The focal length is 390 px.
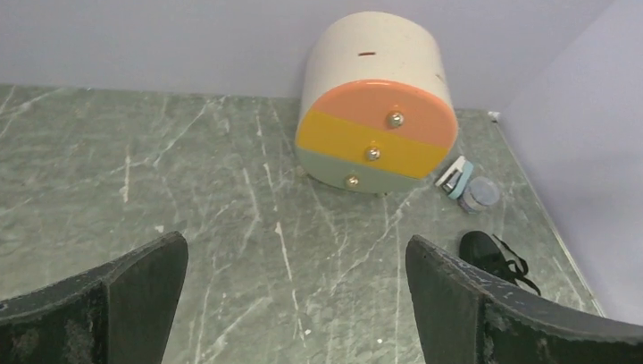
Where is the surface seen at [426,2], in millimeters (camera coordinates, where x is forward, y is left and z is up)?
(667, -179, 306)

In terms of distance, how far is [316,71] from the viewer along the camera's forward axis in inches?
22.77

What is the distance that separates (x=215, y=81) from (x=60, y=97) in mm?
252

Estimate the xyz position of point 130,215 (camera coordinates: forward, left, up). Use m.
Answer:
(0.549, 0.277, -0.048)

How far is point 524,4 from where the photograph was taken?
0.72m

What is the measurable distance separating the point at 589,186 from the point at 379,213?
0.48 m

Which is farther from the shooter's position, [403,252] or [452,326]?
[403,252]

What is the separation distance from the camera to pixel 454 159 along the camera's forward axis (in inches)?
33.39

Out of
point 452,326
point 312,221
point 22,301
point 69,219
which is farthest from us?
point 312,221

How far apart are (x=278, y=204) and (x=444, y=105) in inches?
11.77

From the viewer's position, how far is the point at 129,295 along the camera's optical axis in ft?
0.33

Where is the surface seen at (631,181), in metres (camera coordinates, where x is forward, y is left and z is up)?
(0.751, -0.597, 0.002)

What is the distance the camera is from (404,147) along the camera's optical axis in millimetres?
579

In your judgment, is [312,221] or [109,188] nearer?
[109,188]

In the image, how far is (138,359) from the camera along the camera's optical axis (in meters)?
0.10

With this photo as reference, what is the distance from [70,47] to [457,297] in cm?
67.7

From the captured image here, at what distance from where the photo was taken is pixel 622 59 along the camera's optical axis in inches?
30.15

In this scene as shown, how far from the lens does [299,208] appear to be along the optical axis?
25.57 inches

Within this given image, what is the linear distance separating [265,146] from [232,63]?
15.4cm

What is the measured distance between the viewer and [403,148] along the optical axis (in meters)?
0.58

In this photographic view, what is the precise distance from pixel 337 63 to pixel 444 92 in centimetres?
15.3

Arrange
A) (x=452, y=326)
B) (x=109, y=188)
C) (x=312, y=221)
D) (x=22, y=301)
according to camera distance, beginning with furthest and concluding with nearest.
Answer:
(x=312, y=221)
(x=109, y=188)
(x=452, y=326)
(x=22, y=301)

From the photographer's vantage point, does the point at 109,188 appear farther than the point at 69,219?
Yes
